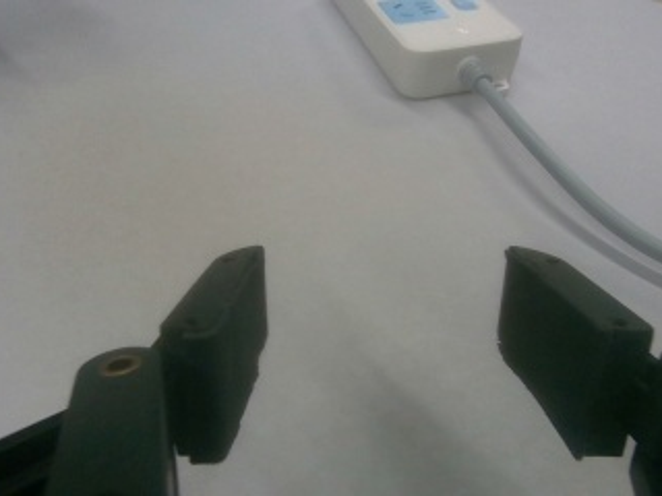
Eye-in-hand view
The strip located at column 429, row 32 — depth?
24.1cm.
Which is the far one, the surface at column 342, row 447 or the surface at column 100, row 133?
The surface at column 100, row 133.
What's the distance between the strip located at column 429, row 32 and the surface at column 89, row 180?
18.9cm.
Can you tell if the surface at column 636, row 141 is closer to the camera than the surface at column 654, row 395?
No.
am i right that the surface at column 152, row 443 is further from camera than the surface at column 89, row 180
No.
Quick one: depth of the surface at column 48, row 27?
32.6cm.
